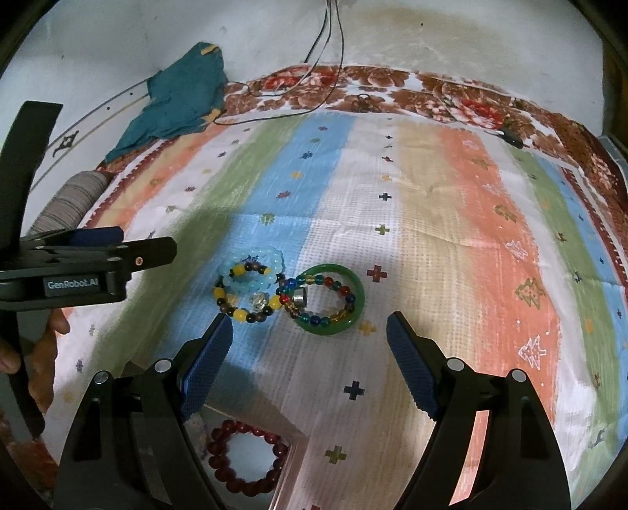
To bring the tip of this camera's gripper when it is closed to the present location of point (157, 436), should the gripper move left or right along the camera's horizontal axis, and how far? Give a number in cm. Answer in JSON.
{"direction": "left", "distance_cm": 4.2}

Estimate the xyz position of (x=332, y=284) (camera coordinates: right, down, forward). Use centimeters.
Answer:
(1.8, 2.6, 23.3)

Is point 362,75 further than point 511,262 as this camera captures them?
Yes

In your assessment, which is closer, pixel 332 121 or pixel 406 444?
pixel 406 444

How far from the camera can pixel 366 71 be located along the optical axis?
0.630 meters

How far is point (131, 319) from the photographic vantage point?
0.736 ft

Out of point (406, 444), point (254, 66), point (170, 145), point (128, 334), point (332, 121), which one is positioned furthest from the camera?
point (254, 66)

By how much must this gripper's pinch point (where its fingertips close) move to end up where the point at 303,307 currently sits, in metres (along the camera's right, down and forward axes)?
(-0.010, 0.011, 0.092)

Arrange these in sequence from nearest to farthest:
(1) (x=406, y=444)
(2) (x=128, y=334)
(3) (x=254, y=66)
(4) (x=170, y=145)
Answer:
(1) (x=406, y=444)
(2) (x=128, y=334)
(4) (x=170, y=145)
(3) (x=254, y=66)

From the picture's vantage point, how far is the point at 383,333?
0.648ft

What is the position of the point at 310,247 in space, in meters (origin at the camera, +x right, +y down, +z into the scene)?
(-0.003, -0.010, 0.266)

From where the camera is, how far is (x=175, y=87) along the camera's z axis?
657 mm

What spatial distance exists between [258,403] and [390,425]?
0.108 metres

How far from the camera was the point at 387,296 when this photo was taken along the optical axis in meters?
0.219

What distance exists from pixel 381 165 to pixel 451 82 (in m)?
0.576

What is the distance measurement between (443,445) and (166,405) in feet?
0.254

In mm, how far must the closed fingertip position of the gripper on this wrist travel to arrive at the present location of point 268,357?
96

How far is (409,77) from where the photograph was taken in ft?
1.882

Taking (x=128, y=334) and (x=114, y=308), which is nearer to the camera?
(x=128, y=334)

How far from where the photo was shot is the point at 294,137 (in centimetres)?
45.7

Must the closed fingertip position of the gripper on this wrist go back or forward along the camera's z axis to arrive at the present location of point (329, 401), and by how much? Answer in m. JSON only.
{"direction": "forward", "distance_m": 0.039}

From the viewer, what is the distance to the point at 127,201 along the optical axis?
408 millimetres

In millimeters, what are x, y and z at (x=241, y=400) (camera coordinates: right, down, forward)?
(-62, 123, 174)

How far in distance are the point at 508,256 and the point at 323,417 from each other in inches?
10.57

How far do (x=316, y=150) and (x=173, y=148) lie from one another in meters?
0.431

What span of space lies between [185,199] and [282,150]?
200 millimetres

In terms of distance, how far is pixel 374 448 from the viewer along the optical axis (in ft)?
0.442
